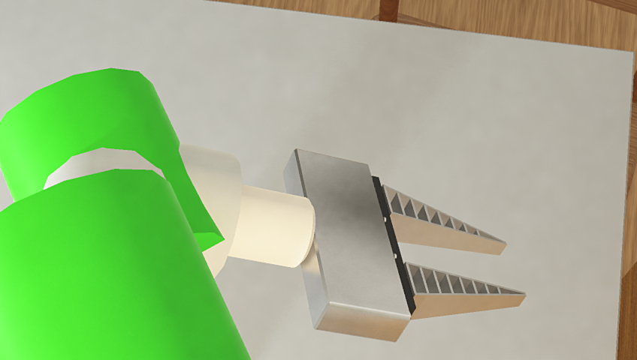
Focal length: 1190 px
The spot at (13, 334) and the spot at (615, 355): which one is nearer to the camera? the spot at (13, 334)
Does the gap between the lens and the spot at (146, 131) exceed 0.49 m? yes
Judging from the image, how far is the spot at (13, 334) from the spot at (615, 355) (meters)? approx. 0.78 m
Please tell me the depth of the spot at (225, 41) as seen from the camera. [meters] approx. 1.26 m
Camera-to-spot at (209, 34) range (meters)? approx. 1.26 m
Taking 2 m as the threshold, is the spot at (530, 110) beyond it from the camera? no
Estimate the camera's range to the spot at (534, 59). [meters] approx. 1.25 m
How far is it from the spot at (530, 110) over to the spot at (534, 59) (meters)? approx. 0.06 m
